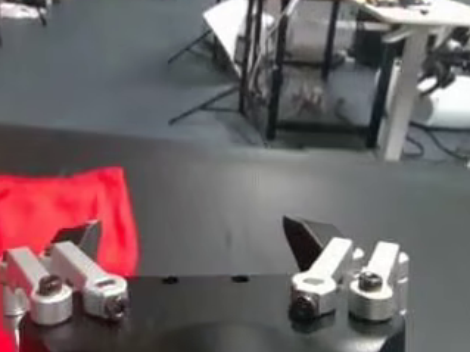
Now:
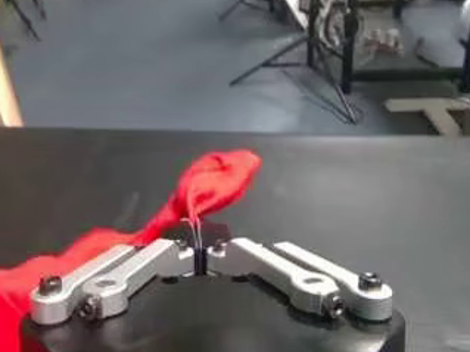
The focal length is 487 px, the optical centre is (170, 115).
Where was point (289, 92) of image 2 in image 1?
[221, 134]
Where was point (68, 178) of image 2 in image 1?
[18, 155]
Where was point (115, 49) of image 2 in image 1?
[65, 81]
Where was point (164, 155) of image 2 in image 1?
[87, 146]
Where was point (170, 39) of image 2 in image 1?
[118, 76]
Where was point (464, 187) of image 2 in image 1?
[272, 176]
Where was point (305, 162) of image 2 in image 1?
[180, 157]
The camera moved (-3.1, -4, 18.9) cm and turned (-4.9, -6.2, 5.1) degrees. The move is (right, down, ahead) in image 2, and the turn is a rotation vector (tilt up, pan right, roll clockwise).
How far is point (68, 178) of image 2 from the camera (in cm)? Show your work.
In image 1: (18, 155)
Lens distortion: small
Without the rotation = (18, 155) rotated by (4.9, 6.2, -5.1) degrees = (77, 123)
Parallax in y = 123 - 178 = -55 px
Pixels from centre = 123 - 115 = 8 px
Depth = (focal length * move down - pixels from centre * move ahead) / parallax = (487 * (-4) - 8 * 18.9) / (-55) = (-1948 - 151.2) / (-55) = -2099.2 / (-55) = 38.2 cm
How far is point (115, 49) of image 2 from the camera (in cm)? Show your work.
In image 1: (65, 81)
Lens distortion: small
Without the rotation = (65, 81) rotated by (4.9, 6.2, -5.1) degrees = (114, 47)
Parallax in y = 47 - 49 = -2 px, too small to triangulate
Estimated depth ≈ 290.3 cm
